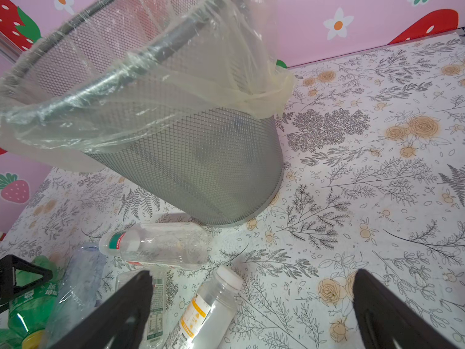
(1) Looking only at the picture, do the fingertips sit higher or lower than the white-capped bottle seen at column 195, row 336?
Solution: Higher.
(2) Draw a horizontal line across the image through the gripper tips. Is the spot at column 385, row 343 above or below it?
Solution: Below.
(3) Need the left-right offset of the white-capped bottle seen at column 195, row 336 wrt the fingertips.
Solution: Left 7 centimeters.
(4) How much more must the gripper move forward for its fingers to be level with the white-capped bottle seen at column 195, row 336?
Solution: 7 centimeters.
